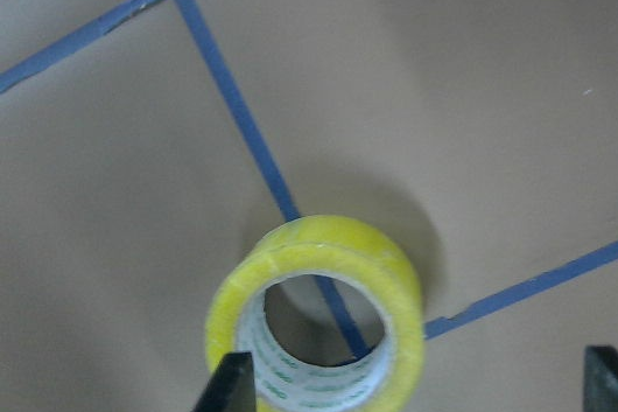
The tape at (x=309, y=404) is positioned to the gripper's left.
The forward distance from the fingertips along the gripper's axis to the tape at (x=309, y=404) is 5 inches.
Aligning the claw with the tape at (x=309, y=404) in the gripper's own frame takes 2 inches to the left and 3 inches down.
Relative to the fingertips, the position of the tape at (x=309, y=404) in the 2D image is lower.
